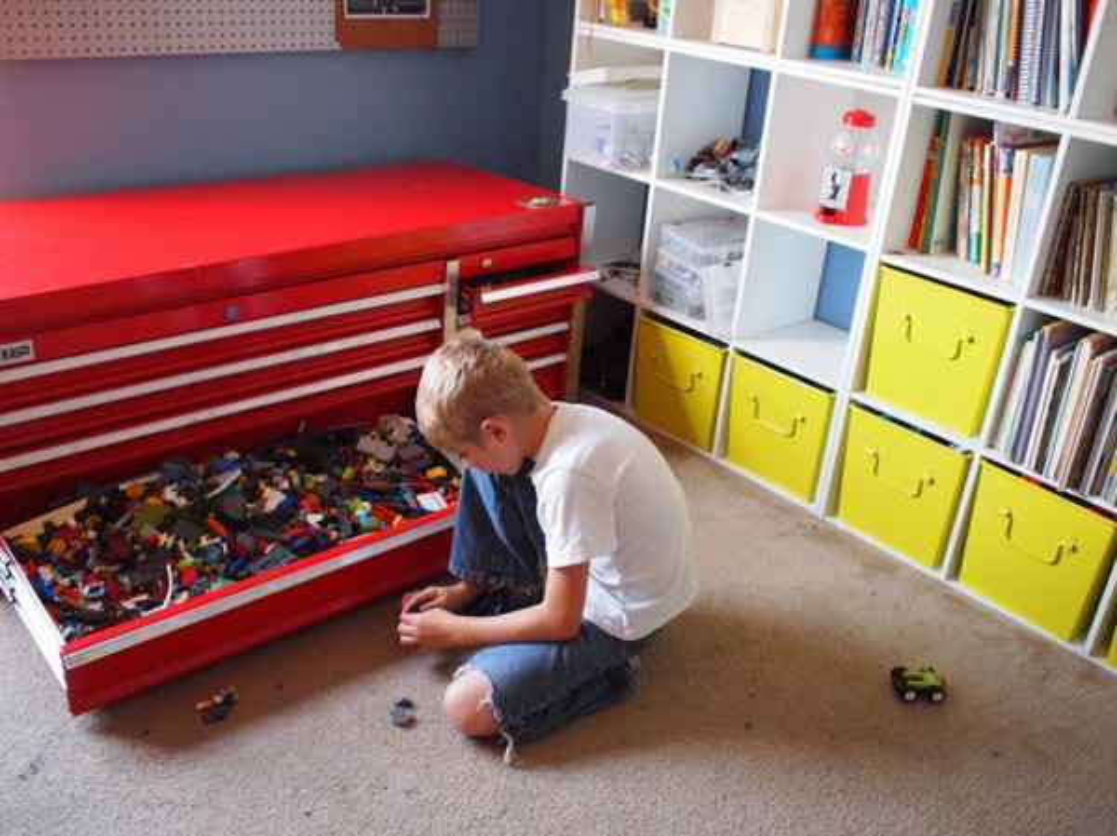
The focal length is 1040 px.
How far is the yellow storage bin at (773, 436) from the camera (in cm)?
248.4
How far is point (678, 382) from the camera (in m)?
2.687
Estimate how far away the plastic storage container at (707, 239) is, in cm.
262.5
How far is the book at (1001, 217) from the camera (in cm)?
204.3
